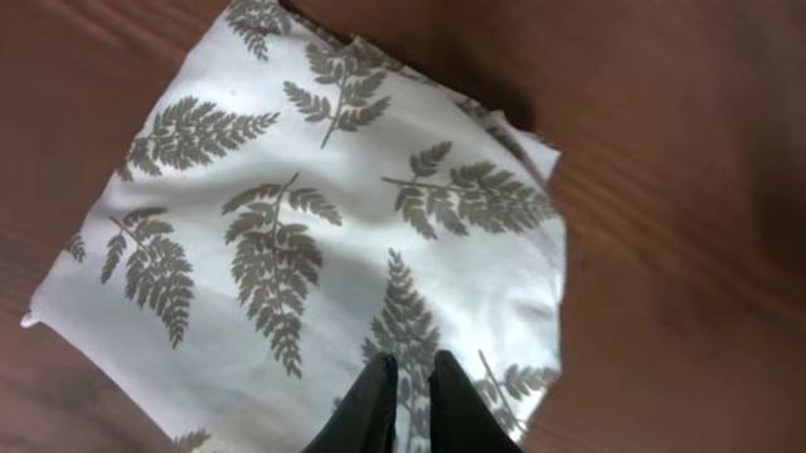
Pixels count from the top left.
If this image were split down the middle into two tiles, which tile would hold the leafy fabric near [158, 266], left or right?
left
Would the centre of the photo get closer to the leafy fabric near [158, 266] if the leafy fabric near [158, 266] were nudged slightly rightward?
yes
